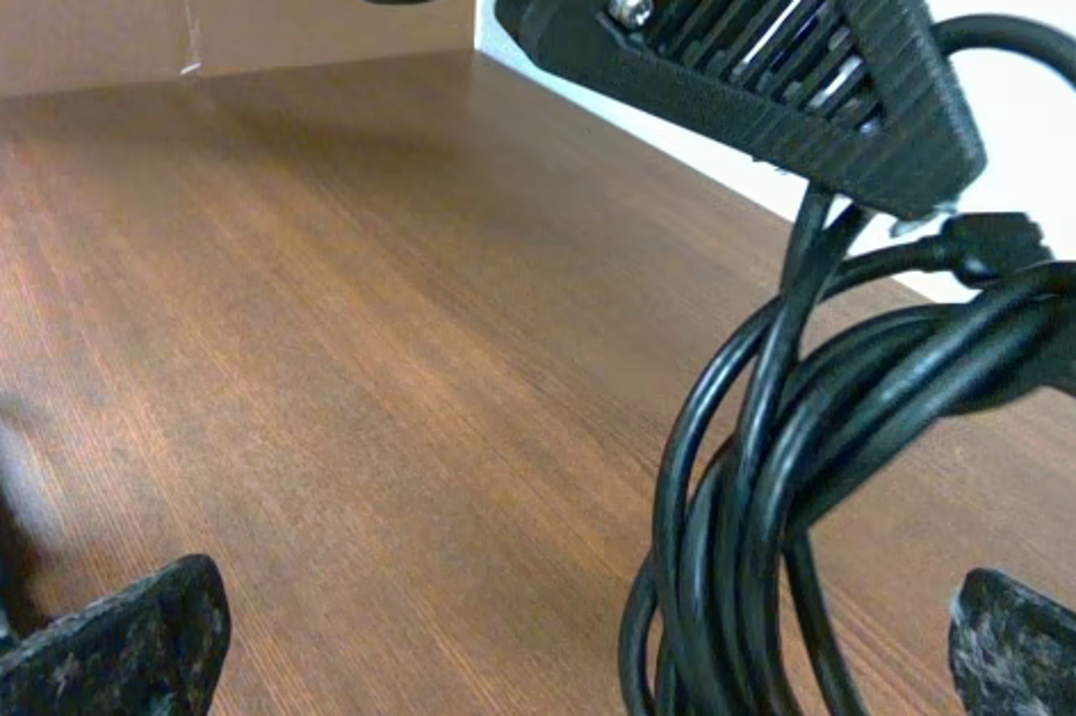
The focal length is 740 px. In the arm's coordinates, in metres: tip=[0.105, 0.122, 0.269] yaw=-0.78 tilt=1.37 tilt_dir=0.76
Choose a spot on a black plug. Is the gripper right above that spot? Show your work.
Black plug: pixel (997, 242)
Going straight down, the gripper lands: below the picture
Error right in the picture ≈ 0.060 m
Error up in the picture ≈ 0.050 m
Picture right, in the arm's axes = (cos(yaw), sin(yaw)) = (cos(-0.78), sin(-0.78)) = (0.711, -0.703)
Picture up, in the arm's axes = (-sin(yaw), cos(yaw)) = (0.703, 0.711)
Move = error right * picture right + error up * picture up = 0.060 * (0.711, -0.703) + 0.050 * (0.703, 0.711) = (0.078, -0.007) m
New position = tip + move = (0.105, 0.122) + (0.078, -0.007) = (0.183, 0.115) m
Distance to move = sqrt(0.078^2 + (-0.007)^2) = 0.078 m
Lined up (within 0.02 m)? 0.078 >= 0.02, so no
